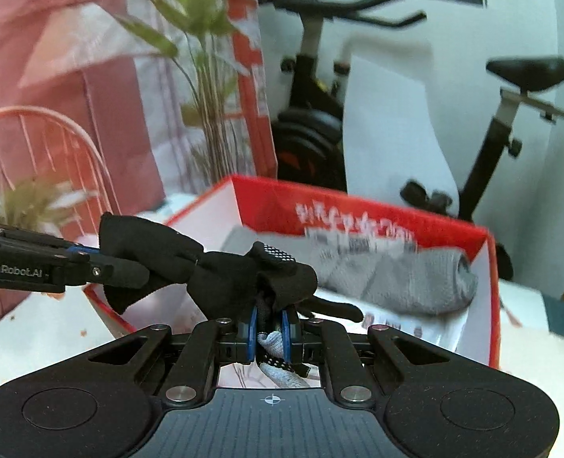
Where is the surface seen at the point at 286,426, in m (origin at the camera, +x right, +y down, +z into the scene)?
(0.001, 0.037, 0.047)

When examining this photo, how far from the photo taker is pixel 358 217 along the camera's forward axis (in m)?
0.30

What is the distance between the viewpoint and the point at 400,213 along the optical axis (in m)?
0.28

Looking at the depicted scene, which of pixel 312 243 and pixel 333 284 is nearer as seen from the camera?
pixel 333 284

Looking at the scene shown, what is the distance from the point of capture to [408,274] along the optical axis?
0.821ft

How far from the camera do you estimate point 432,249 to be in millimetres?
246

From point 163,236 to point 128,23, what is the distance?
48.5 centimetres

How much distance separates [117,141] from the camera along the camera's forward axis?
47.5cm

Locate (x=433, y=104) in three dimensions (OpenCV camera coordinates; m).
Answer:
(0.527, -0.432, 0.873)

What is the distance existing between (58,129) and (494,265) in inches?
23.54

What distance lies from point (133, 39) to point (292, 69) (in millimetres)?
524

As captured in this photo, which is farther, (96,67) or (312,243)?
(96,67)

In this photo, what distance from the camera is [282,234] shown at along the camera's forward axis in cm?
36.4

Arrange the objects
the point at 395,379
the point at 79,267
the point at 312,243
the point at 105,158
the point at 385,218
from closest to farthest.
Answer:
the point at 395,379, the point at 79,267, the point at 385,218, the point at 312,243, the point at 105,158

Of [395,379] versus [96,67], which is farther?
[96,67]

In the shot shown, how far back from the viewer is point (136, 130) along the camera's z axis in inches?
19.81

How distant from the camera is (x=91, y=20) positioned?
0.33 m

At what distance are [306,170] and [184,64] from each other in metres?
0.53

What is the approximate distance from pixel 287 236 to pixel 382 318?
146mm

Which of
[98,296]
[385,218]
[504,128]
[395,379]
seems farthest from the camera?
[504,128]

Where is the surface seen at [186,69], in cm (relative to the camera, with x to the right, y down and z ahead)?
(-20.0, -34.5, 55.1)

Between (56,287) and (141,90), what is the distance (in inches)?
19.64

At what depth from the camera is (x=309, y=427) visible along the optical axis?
4.6 cm
